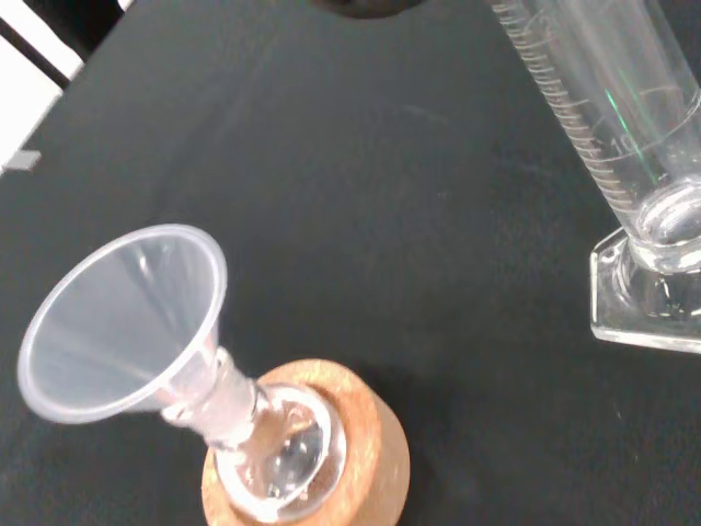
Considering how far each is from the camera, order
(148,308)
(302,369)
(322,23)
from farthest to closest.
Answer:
(322,23)
(302,369)
(148,308)

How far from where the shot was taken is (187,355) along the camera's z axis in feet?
0.59

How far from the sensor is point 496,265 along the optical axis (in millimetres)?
302

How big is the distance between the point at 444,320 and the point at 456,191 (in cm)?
7.6

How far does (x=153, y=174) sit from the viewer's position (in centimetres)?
48.0

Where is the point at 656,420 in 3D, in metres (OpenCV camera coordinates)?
(0.105, 0.054, 0.235)

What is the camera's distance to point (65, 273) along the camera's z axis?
0.46 meters

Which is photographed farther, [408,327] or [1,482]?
[1,482]

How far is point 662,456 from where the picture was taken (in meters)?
0.23

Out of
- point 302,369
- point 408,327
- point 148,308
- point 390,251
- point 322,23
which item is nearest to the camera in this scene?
point 148,308

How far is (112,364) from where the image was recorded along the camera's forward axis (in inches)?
8.01

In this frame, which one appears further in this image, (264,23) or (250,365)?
(264,23)

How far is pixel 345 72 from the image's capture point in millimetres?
446

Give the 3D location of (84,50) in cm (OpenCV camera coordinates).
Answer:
(-58.1, -46.1, 146.0)

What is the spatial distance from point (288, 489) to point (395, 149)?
206mm

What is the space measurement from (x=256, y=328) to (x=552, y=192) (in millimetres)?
162

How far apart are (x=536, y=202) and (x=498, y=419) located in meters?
0.11

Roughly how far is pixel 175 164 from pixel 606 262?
31.4 centimetres

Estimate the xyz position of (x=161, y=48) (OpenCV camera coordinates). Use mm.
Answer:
(-169, -190, 594)

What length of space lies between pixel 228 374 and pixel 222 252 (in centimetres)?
19.0

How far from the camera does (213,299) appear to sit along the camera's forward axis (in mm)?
185

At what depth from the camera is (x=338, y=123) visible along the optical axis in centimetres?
41.7

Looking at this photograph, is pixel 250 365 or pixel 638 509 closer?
pixel 638 509
